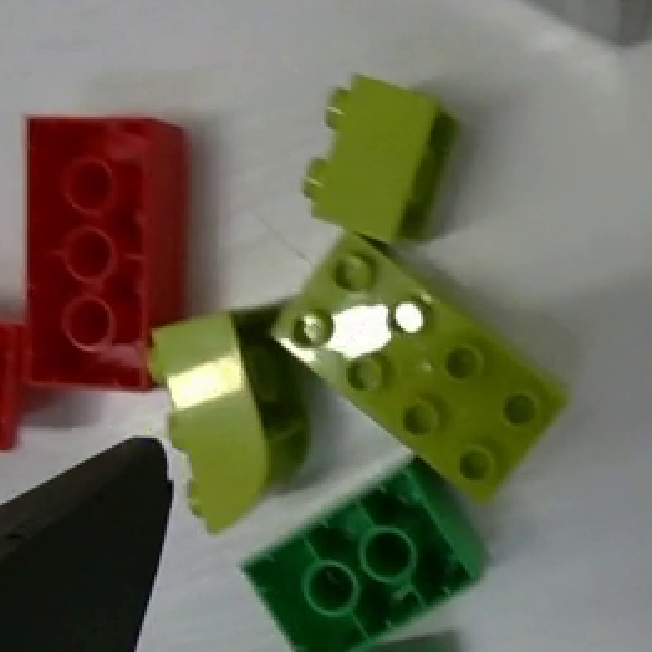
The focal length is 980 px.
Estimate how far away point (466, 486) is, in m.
0.219
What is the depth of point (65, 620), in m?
0.111
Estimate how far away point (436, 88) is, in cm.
23.3
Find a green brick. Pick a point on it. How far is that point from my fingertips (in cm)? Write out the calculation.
Where the fingertips would meet: at (414, 467), depth: about 14.9 cm
Green brick: at (394, 548), depth: about 22.7 cm
Ahead = object depth - fingertip depth = 22.7 - 14.9 = 7.8 cm
Right of the fingertips: about -0.8 cm
Down from the fingertips: about 2.9 cm
Straight-line distance = sqrt(ahead^2 + right^2 + down^2) = sqrt(7.8^2 + (-0.8)^2 + 2.9^2) = 8.4 cm
